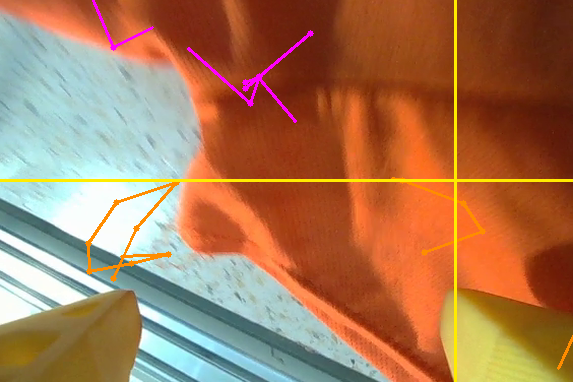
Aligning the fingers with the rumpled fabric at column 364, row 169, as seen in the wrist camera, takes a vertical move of 2 centimeters up.
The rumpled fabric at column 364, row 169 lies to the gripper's right.
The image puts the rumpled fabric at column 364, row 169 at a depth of 11 centimeters.
